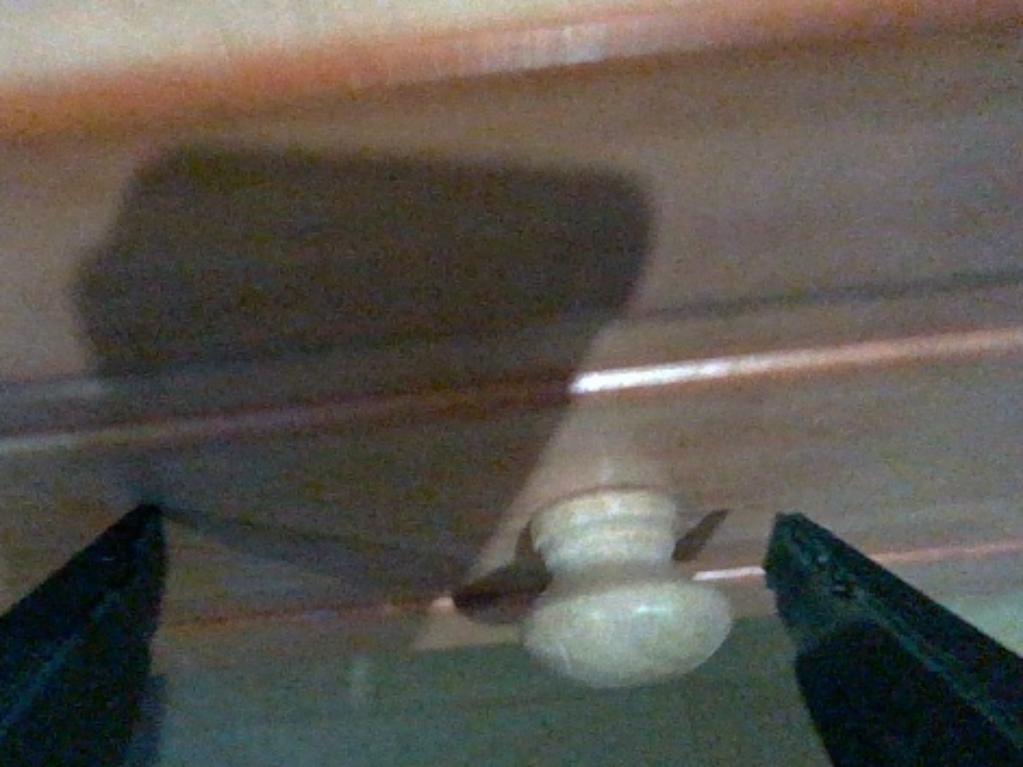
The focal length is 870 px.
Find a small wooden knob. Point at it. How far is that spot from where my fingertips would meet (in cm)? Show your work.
Where the fingertips would meet: at (459, 542), depth ≈ 10.2 cm
Small wooden knob: at (617, 620), depth ≈ 9.1 cm
Forward = object depth - fingertip depth = 9.1 - 10.2 = -1.1 cm
Right of the fingertips ≈ 1.6 cm
Down from the fingertips ≈ 0.6 cm
Straight-line distance = √(forward² + right² + down²) = √((-1.1)² + 1.6² + 0.6²) = 2.0 cm
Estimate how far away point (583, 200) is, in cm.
5.8
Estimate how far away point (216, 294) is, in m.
0.06
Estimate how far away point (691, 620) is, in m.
0.09
